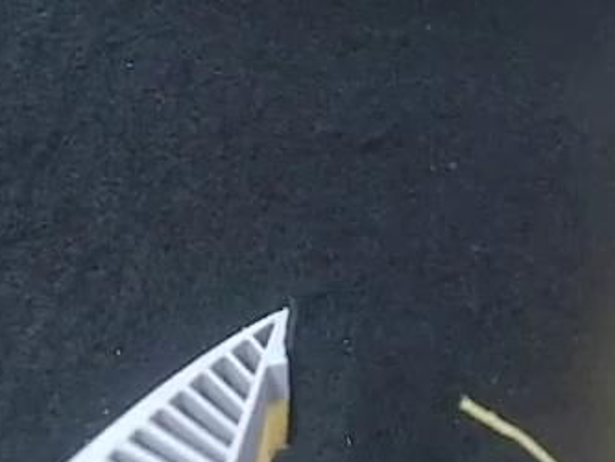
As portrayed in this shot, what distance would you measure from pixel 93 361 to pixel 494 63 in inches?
6.07

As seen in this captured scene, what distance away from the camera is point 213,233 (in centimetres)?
21.5

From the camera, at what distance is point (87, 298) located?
201 millimetres

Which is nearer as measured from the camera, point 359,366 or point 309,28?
point 359,366

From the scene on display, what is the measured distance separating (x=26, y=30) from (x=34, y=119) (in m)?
0.033

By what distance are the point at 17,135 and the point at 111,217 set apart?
0.035m

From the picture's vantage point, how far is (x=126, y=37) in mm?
250

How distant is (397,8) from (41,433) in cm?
17.1

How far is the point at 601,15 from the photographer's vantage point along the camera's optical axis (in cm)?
28.9

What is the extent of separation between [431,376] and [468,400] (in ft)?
0.034

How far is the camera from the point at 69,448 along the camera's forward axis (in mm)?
180

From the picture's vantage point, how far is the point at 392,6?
0.904 ft

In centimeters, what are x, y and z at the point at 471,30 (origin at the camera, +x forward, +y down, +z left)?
(27.4, -6.7, -5.5)

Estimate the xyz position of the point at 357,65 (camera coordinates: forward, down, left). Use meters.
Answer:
(0.257, -0.051, -0.015)

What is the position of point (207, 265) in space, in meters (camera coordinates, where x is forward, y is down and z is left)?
(0.210, 0.008, 0.024)

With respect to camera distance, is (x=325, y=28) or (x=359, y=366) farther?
(x=325, y=28)

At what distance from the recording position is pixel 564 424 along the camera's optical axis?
19.6 cm

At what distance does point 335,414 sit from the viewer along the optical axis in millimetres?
191

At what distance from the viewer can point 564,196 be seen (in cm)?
23.7

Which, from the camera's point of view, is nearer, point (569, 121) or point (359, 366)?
point (359, 366)
